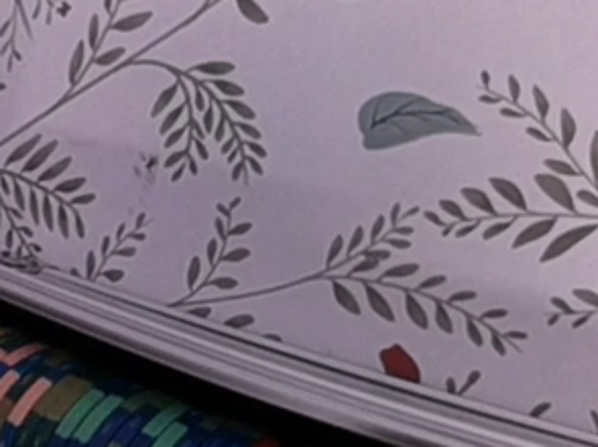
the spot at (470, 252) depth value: 12.7 centimeters
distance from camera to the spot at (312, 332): 13.7 centimeters
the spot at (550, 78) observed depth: 12.3 centimeters
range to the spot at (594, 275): 11.8 centimeters
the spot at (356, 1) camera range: 13.8 centimeters
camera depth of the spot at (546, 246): 12.2 centimeters
